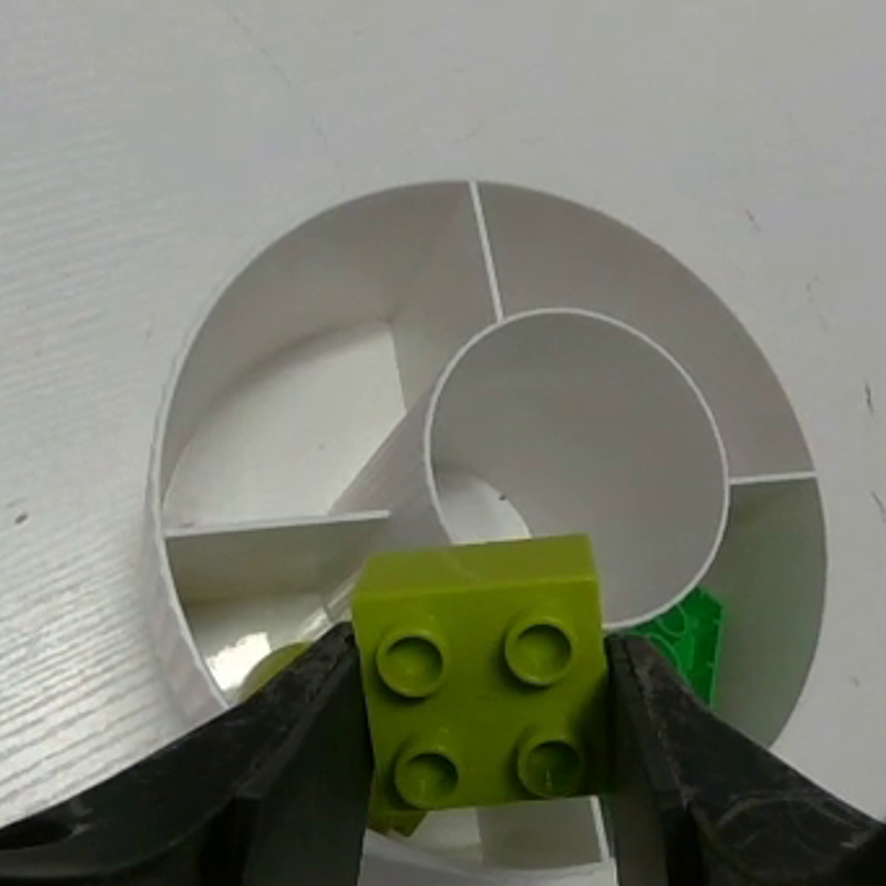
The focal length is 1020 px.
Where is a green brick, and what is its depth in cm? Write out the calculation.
Location: (483, 654)
Endpoints: (470, 545), (494, 803)
Span in pixels = sqrt((494 - 470)**2 + (803 - 545)**2) = 259 px
Actual span ~ 3.6 cm
Depth = focal length * actual span / span in pixels = 1020 * 3.6 / 259 = 14.2 cm
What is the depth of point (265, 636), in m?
0.25
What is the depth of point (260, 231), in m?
0.30
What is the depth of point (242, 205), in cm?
30.3
